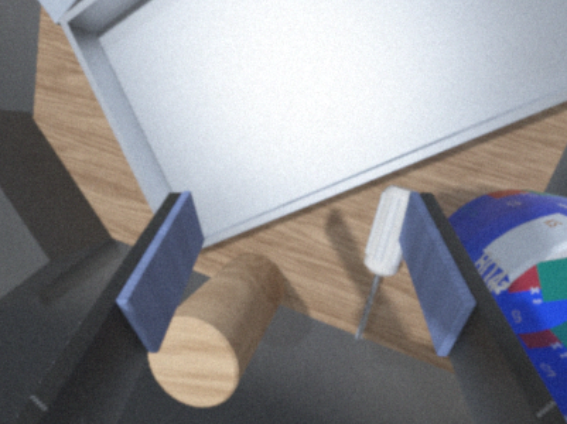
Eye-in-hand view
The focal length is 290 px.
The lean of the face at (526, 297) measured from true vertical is 90 deg.
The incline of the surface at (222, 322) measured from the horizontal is 90 deg.
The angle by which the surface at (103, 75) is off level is 90 deg.
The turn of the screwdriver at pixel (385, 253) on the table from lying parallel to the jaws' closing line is 77 deg.
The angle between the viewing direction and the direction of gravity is 22 deg.
